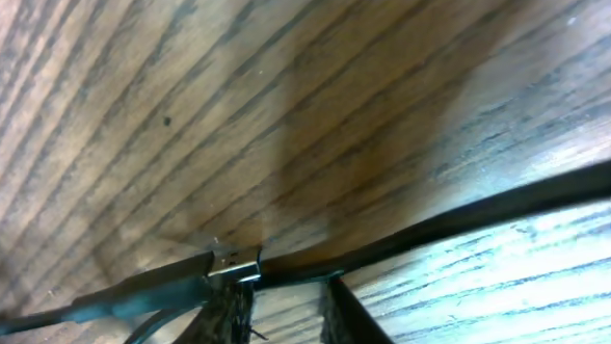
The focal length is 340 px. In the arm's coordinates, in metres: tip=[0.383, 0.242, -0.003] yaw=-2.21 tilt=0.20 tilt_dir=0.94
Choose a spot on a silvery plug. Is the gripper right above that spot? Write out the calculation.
Silvery plug: at (234, 264)
Going straight down, the gripper lands at: (292, 286)
Gap right in the picture: about -0.016 m
Gap up in the picture: about 0.007 m
Picture right, in the arm's axes = (cos(yaw), sin(yaw)) = (cos(-2.21), sin(-2.21)) = (-0.597, -0.803)
Picture up, in the arm's axes = (-sin(yaw), cos(yaw)) = (0.803, -0.597)
Move = gap right * picture right + gap up * picture up = -0.016 * (-0.597, -0.803) + 0.007 * (0.803, -0.597) = (0.015, 0.009) m
Goal = tip + move = (0.383, 0.242) + (0.015, 0.009) = (0.398, 0.251) m
Distance to move = sqrt(0.015^2 + 0.009^2) = 0.017 m
Lined up (within 0.02 m)? 0.017 < 0.02, so yes
